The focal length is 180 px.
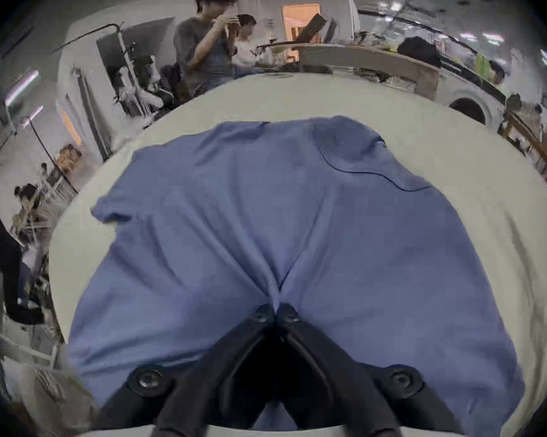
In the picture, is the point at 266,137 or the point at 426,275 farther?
the point at 266,137

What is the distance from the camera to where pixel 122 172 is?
0.816 ft

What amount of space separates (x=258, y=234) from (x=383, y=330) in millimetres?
104

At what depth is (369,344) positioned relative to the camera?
7.7 centimetres

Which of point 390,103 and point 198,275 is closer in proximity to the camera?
point 198,275

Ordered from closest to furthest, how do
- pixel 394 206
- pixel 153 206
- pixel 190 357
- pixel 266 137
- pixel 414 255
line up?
pixel 190 357, pixel 414 255, pixel 394 206, pixel 153 206, pixel 266 137

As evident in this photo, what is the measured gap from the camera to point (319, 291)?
10.2 centimetres

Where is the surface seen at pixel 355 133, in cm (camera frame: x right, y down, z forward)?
(8.9, -9.4, 17.0)

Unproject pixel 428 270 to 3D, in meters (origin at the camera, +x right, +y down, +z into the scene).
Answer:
(0.109, 0.035, 0.092)

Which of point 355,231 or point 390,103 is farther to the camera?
point 390,103

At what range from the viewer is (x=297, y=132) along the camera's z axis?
18.2 cm

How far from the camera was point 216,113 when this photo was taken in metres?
0.326

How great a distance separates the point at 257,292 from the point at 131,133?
10.393ft

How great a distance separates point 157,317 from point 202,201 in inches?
3.92

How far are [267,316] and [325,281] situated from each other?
0.042m

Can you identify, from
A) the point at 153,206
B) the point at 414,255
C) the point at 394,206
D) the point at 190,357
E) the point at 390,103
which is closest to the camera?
the point at 190,357

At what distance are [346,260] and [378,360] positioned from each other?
0.225 ft

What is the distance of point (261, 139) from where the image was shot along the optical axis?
0.636 feet

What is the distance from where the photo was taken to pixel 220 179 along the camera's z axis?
0.159m

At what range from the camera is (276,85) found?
0.457 meters

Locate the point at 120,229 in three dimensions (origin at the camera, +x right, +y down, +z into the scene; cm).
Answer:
(-15.5, 1.0, 13.9)

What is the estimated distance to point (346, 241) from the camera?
0.117m

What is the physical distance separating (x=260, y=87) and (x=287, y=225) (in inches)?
20.24
